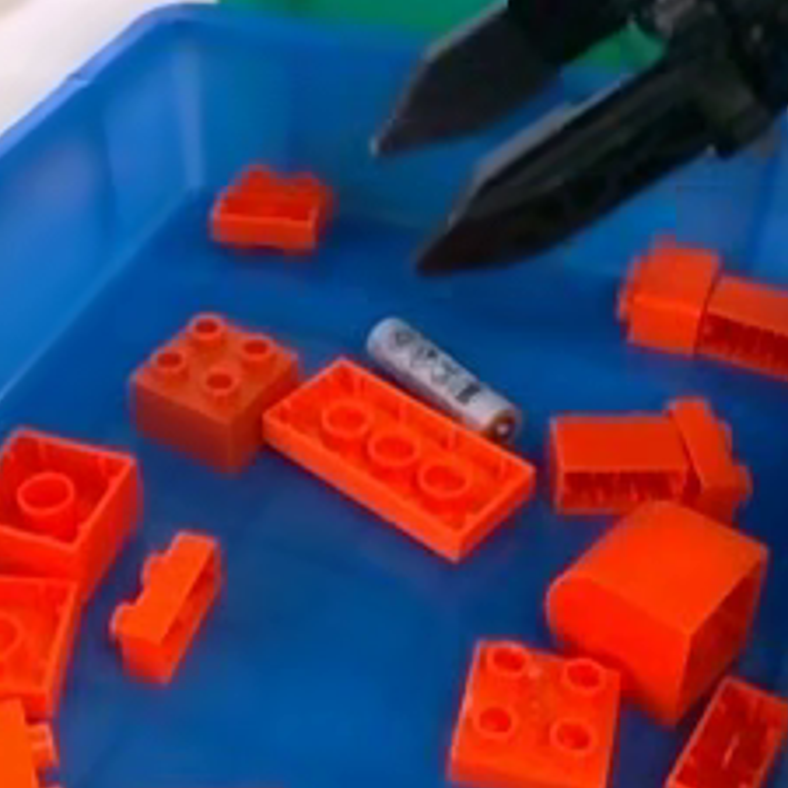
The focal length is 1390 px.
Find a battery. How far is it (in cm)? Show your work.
Position in the image: (397, 351)
Edge pixels: (372, 330), (512, 435)
Size in the image = sqrt((512 - 372)^2 + (435 - 330)^2) = 175 px
True size: about 4.4 cm
Distance from the camera = focal length * true size / size in the image = 1390 * 4.4 / 175 = 34.9 cm
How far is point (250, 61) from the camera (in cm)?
39.4
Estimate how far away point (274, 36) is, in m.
0.388
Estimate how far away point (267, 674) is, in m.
0.276
